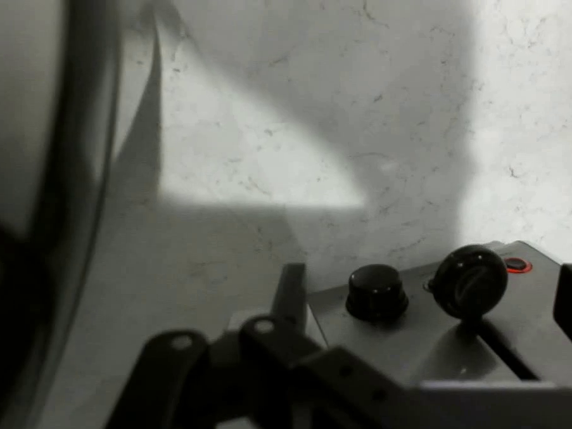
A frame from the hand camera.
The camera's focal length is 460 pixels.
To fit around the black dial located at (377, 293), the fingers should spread 0.027 meters.
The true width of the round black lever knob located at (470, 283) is 0.031 meters.
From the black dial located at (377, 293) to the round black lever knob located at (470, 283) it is 0.042 meters.
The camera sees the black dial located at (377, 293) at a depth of 0.211 meters.
